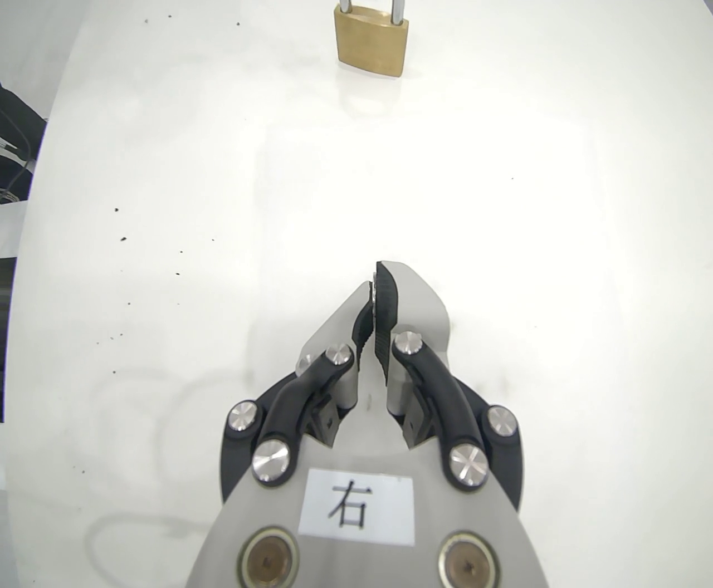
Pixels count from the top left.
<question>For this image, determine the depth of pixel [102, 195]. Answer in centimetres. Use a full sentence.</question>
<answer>The range from the camera to pixel [102, 195] is 16.3 cm.</answer>
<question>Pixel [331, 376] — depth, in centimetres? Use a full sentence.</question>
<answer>In camera coordinates, pixel [331, 376] has a depth of 7.8 cm.</answer>
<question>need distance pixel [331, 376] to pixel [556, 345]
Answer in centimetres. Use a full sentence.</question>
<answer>The actual distance between pixel [331, 376] and pixel [556, 345] is close to 11.8 cm.</answer>
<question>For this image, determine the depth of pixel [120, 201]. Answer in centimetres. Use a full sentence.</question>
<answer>From where the picture was taken, pixel [120, 201] is about 16.1 cm away.</answer>
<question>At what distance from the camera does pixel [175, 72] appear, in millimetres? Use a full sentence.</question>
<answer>Pixel [175, 72] is at a depth of 177 mm.</answer>
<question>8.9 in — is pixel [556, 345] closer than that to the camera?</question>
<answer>Yes</answer>
